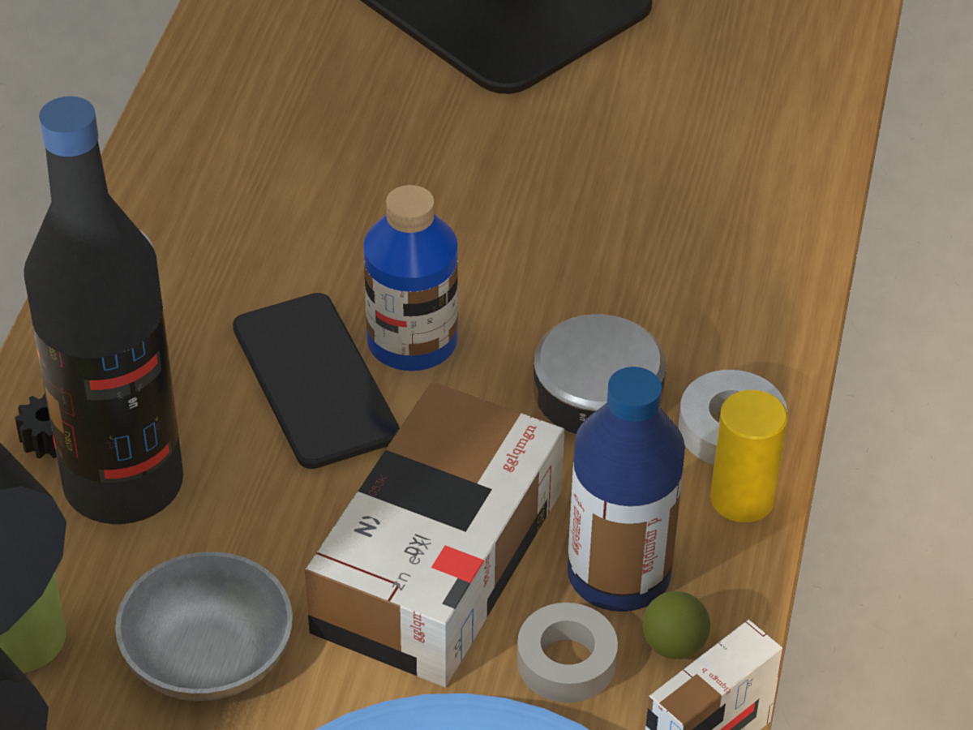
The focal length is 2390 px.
1. What depth does the camera see the ball located at x=676, y=624 at?
Options: 5 feet | 8 feet | 3 feet | 1 foot
5 feet
2. Estimate depth: the cylinder located at x=748, y=455.
Options: 2 feet | 5 feet | 3 feet
5 feet
3. Depth estimate for the can located at x=589, y=365, please.
Options: 5 feet | 3 feet
5 feet
4. is the box located at x=722, y=686 more distant from the lens than the spot at x=902, y=599
Options: No | Yes
No
5. Say the depth of the spot at x=400, y=467.
Options: 7 feet | 3 feet | 5 feet
5 feet
6. Ranking the spot at x=422, y=578 and the spot at x=633, y=10 by distance from the camera, which comes out farther?
Options: the spot at x=422, y=578 | the spot at x=633, y=10
the spot at x=633, y=10
7. Depth reading at the spot at x=825, y=453?
Options: 14 feet | 9 feet | 6 feet
9 feet
